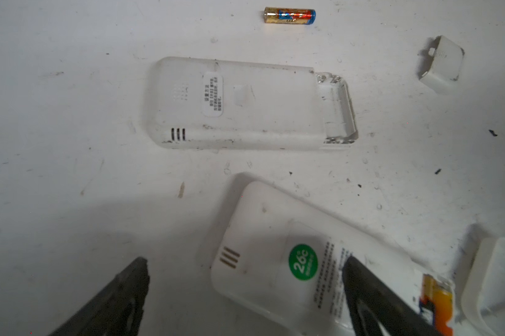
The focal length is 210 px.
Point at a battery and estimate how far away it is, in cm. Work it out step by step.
Pixel: (275, 15)
Opposite edges: (264, 14), (315, 16)
Span in pixels = sqrt((315 - 264)**2 + (16 - 14)**2) = 51 px
True span ~ 4.3 cm
Depth = focal length * true span / span in pixels = 210 * 4.3 / 51 = 17.7 cm
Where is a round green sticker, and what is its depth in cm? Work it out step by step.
Pixel: (301, 257)
Opposite edges: (288, 262), (317, 262)
Span in pixels = 317 - 288 = 29 px
True span ~ 1.4 cm
Depth = focal length * true span / span in pixels = 210 * 1.4 / 29 = 10.1 cm
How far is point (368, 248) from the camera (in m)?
0.11
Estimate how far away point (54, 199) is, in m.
0.11
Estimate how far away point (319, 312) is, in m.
0.10
